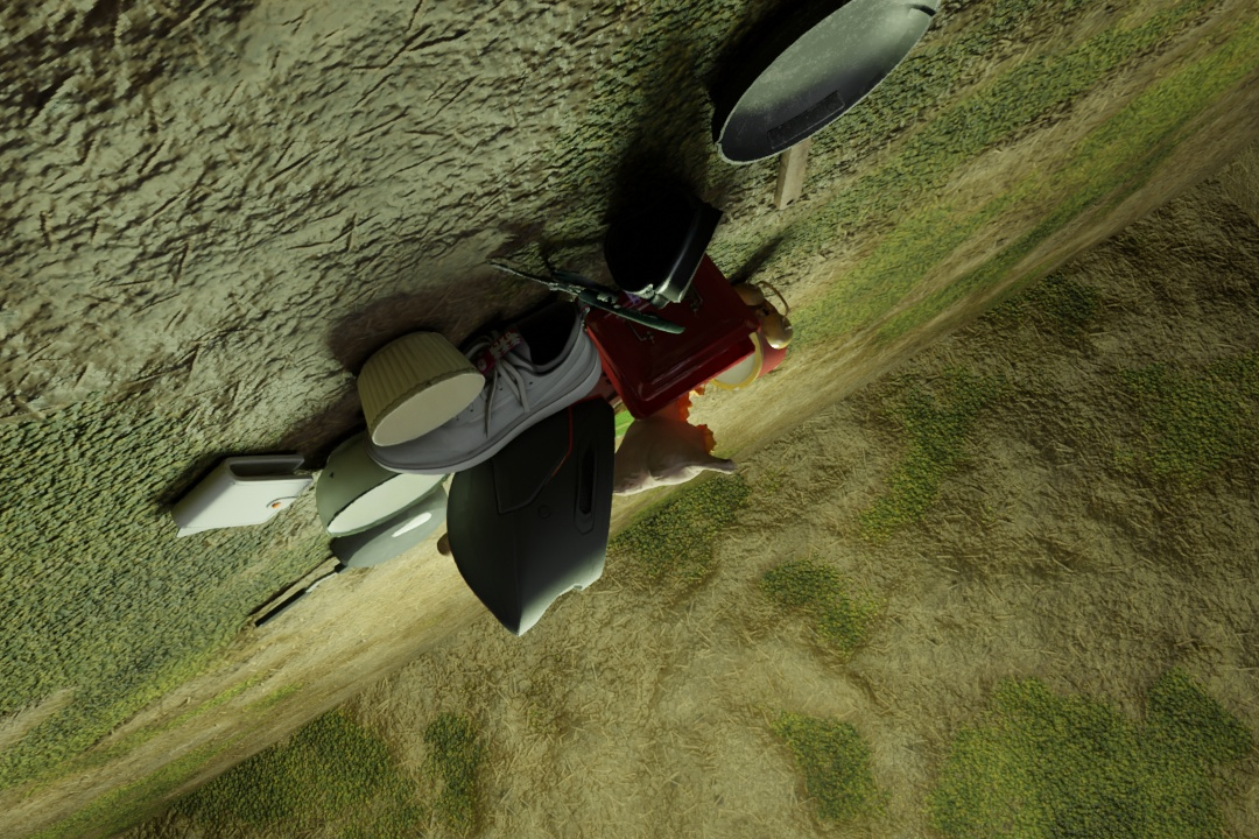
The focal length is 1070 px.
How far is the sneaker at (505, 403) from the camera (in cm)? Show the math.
Edge pixels: (378, 465), (587, 335)
Real size parallel to the image plane ≈ 24.2 cm
Apparent size = √((587 − 378)² + (465 − 335)²) = 246 px
Depth = focal length × real size ÷ apparent size = 1070 × 24.2 ÷ 246 = 105.3 cm
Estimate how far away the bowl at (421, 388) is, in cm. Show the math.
Edge pixels: (372, 444), (483, 374)
Real size parallel to the image plane ≈ 11.8 cm
Apparent size = √((483 − 372)² + (444 − 374)²) = 131 px
Depth = focal length × real size ÷ apparent size = 1070 × 11.8 ÷ 131 = 96.4 cm
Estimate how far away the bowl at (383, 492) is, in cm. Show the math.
Edge pixels: (332, 536), (438, 475)
Real size parallel to the image plane ≈ 12.9 cm
Apparent size = √((438 − 332)² + (536 − 475)²) = 122 px
Depth = focal length × real size ÷ apparent size = 1070 × 12.9 ÷ 122 = 113.1 cm
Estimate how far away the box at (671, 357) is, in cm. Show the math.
Edge pixels: (609, 380), (752, 308)
Real size parallel to the image plane ≈ 17.6 cm
Apparent size = √((752 − 609)² + (380 − 308)²) = 160 px
Depth = focal length × real size ÷ apparent size = 1070 × 17.6 ÷ 160 = 117.7 cm
